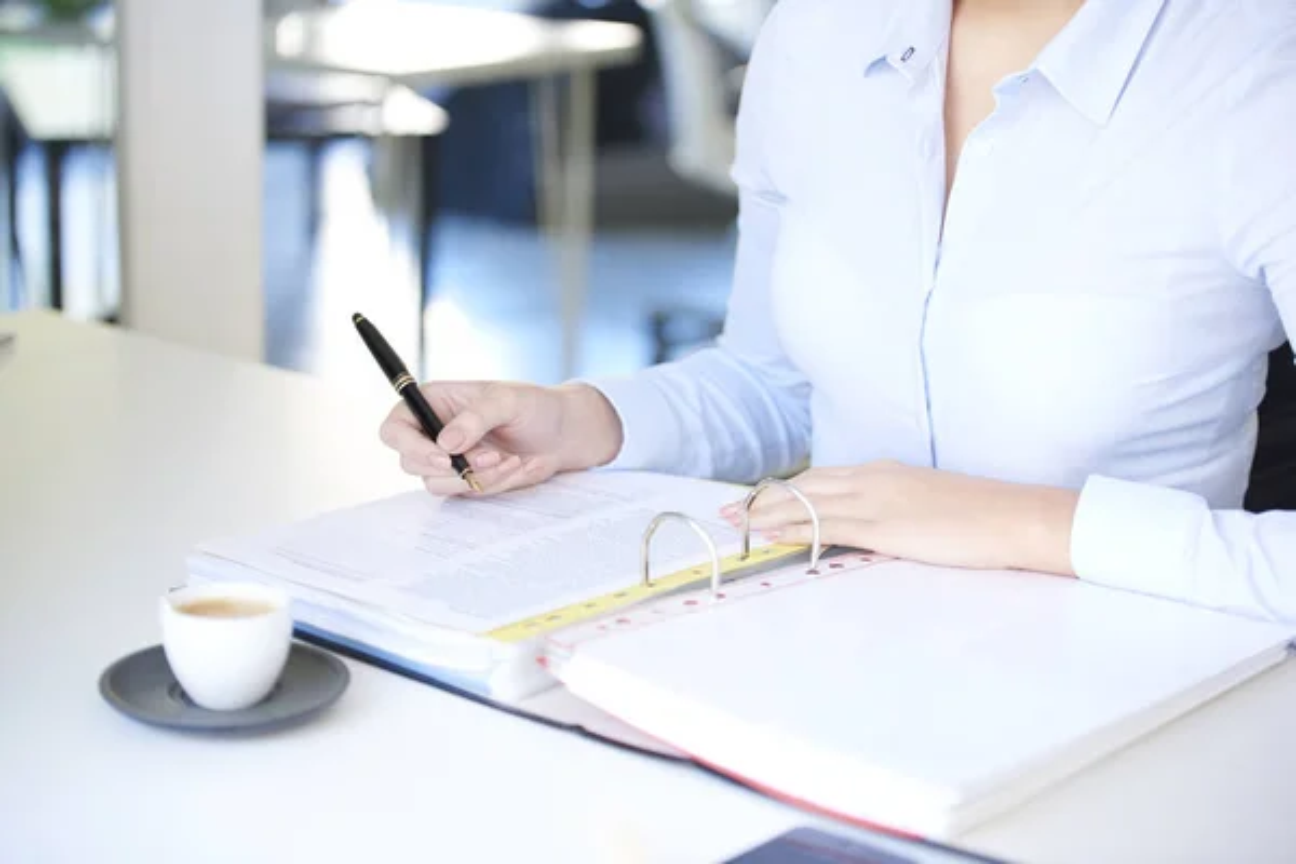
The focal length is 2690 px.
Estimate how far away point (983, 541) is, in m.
1.432
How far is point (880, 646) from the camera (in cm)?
128.7
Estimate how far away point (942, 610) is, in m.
1.353
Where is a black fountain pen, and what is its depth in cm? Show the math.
Pixel: (409, 392)
Edge pixels: (355, 314), (478, 491)
Span in the image = √((478 - 355)² + (491 - 314)²) = 216 px
Actual span ≈ 12.6 cm
Distance from the camera = focal length × actual span / span in the image = 2690 × 12.6 / 216 = 156.9 cm
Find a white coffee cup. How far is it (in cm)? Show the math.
Pixel: (227, 642)
Edge pixels: (163, 629), (286, 653)
Span in the image = √((286 - 163)² + (653 - 629)²) = 125 px
Actual span ≈ 5.8 cm
Distance from the camera = focal length × actual span / span in the image = 2690 × 5.8 / 125 = 124.8 cm
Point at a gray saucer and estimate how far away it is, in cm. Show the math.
Pixel: (176, 707)
Edge pixels: (102, 694), (344, 687)
Span in the image = √((344 - 102)² + (694 - 687)²) = 242 px
Actual span ≈ 11.4 cm
Distance from the camera = focal length × actual span / span in the image = 2690 × 11.4 / 242 = 126.7 cm
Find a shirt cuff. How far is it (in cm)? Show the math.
Pixel: (1135, 536)
Edge pixels: (1074, 519), (1191, 551)
Span in the image = √((1191 - 1074)² + (551 - 519)²) = 121 px
Actual span ≈ 6.4 cm
Distance from the camera = focal length × actual span / span in the image = 2690 × 6.4 / 121 = 142.3 cm
